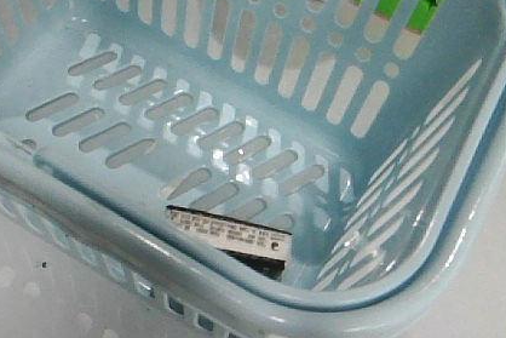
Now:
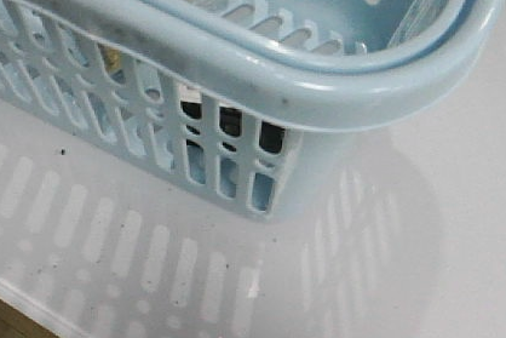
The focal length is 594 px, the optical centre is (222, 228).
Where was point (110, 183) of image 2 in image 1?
[90, 299]
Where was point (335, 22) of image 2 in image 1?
[322, 147]
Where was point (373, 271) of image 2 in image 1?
out of view
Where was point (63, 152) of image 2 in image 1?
[44, 264]
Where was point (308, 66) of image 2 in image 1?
[285, 300]
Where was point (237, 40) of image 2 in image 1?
[219, 268]
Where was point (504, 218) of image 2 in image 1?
out of view
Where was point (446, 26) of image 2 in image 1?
[418, 263]
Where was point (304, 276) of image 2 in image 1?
out of view
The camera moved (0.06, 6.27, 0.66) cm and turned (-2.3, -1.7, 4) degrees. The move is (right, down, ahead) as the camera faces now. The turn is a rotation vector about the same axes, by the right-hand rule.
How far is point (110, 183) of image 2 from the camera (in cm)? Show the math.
In image 1: (90, 299)
Lens distortion: small
With the camera's turn undone = (90, 299) rotated by (2.3, 1.7, -4) degrees = (113, 283)
Parallax in y = 283 - 183 = 100 px
Pixels from centre = 283 - 228 = 55 px
Depth = (focal length * move down - pixels from centre * move ahead) / parallax = (594 * 6.27 - 55 * 0.66) / 100 = (3724.38 - 36.3) / 100 = 3688.08 / 100 = 36.9 cm
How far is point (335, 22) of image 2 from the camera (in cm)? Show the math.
In image 1: (322, 147)
Lens distortion: small
With the camera's turn undone = (322, 147) rotated by (2.3, 1.7, -4) degrees = (334, 115)
Parallax in y = 115 - 22 = 93 px
Pixels from centre = 115 - 228 = -113 px
Depth = (focal length * move down - pixels from centre * move ahead) / parallax = (594 * 6.27 - (-113) * 0.66) / 93 = (3724.38 - (-74.58)) / 93 = 3798.96 / 93 = 40.8 cm
